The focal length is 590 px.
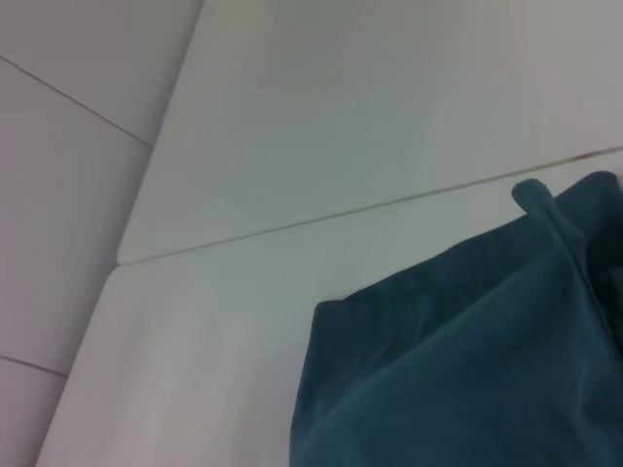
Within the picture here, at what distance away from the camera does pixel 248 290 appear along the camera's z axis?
0.593 meters

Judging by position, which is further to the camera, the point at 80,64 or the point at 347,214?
the point at 80,64

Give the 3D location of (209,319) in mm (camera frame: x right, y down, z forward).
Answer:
(-113, 88, 620)

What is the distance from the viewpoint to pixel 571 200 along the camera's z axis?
368 mm

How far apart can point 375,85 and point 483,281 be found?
267mm

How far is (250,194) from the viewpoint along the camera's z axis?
2.202 feet

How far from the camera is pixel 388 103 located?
558 millimetres

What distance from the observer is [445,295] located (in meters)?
0.416

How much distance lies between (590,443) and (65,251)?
758 mm

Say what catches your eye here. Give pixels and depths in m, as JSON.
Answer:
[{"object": "shirt", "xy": [466, 360], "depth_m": 0.371}]

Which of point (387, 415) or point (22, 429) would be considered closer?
point (387, 415)

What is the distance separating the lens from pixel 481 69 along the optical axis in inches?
19.26

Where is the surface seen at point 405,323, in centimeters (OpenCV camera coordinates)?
(6.4, 6.4, 43.0)

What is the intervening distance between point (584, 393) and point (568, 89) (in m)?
0.215

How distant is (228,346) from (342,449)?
20.0cm

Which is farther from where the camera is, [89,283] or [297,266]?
[89,283]

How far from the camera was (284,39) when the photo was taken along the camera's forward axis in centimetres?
77.7

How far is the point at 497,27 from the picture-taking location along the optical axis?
495 mm
